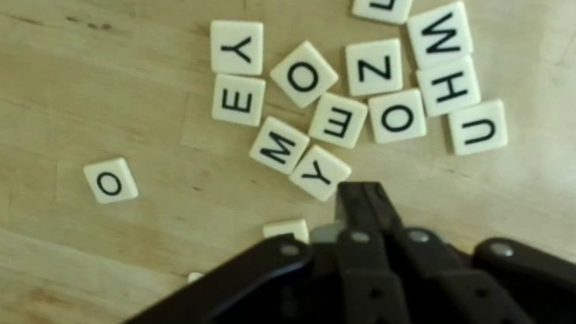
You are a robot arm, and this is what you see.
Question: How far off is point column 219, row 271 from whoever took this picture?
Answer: 11.1 centimetres

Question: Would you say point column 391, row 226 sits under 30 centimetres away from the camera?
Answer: yes

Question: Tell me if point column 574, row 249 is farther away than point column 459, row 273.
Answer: yes

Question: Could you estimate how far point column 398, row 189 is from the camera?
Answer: 20.7 centimetres

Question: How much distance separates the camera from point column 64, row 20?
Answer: 18.6 centimetres

